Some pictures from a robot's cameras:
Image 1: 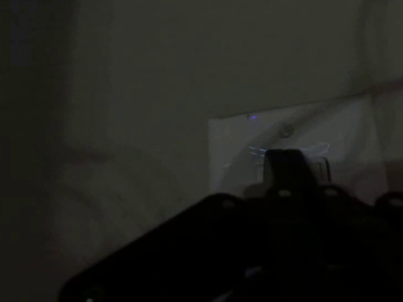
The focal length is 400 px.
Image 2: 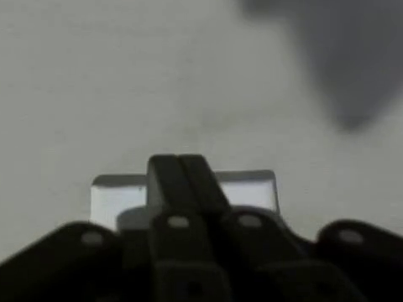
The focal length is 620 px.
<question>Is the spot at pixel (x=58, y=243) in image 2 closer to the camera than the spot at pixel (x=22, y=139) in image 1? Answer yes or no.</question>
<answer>yes</answer>
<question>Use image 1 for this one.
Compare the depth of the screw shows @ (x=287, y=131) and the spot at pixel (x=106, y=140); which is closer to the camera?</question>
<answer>the screw shows @ (x=287, y=131)</answer>
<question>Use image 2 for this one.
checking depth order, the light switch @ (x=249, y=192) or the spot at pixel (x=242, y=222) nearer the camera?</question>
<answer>the spot at pixel (x=242, y=222)</answer>
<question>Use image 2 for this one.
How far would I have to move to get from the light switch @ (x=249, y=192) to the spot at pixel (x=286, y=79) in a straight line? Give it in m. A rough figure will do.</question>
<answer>0.06 meters</answer>
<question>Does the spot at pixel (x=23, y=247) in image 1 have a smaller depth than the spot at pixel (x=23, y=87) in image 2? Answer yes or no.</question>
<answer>yes</answer>
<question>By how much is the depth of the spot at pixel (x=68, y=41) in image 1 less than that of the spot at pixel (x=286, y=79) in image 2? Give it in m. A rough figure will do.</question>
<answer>0.05 meters</answer>
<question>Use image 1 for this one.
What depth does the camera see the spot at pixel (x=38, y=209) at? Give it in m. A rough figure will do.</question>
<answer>0.24 meters</answer>
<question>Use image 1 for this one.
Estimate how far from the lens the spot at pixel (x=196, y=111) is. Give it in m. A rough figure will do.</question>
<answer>0.21 meters</answer>
